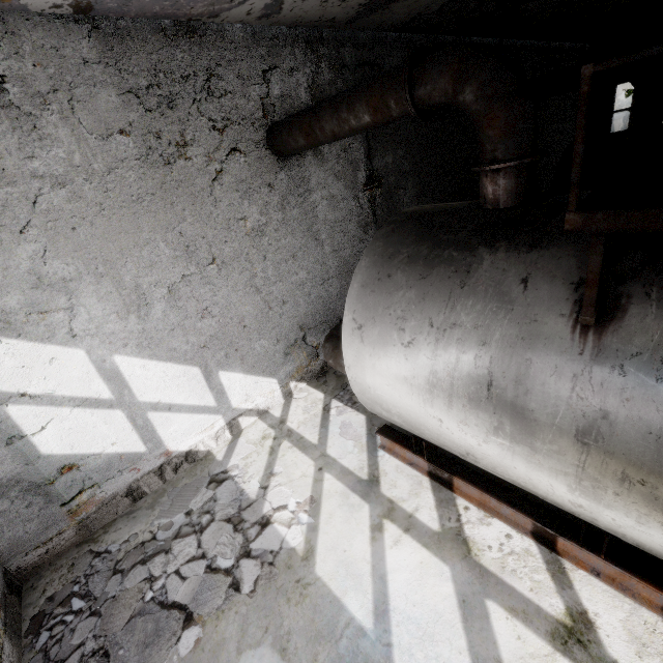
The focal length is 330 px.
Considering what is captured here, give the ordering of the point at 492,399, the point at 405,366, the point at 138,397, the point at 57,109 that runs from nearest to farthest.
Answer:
1. the point at 492,399
2. the point at 405,366
3. the point at 57,109
4. the point at 138,397

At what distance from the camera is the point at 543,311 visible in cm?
284

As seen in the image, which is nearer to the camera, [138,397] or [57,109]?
[57,109]

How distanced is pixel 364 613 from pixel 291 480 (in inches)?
88.8

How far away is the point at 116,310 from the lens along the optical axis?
16.9 feet

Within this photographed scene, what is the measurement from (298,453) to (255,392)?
5.66ft

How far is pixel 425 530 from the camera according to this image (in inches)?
175

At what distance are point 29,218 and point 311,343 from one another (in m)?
5.30

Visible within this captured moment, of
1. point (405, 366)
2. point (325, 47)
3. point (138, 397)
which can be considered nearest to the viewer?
point (405, 366)

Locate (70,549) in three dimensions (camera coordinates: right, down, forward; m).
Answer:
(-4.23, 3.54, 5.39)

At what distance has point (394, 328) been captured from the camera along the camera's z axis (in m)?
3.94

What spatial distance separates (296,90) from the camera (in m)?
6.38

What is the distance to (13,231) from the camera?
423cm

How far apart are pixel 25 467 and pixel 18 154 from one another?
425 cm

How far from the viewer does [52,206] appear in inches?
174

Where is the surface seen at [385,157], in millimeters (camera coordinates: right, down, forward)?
(1365, -4355, 8320)

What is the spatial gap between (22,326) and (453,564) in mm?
6362

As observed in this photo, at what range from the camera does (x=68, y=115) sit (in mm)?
4344

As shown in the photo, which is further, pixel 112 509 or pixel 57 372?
pixel 112 509

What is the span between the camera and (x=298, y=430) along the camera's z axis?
6.71 metres

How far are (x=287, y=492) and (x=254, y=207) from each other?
5.12 meters

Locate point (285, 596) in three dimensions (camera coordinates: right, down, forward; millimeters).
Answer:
(-573, 3290, 4121)
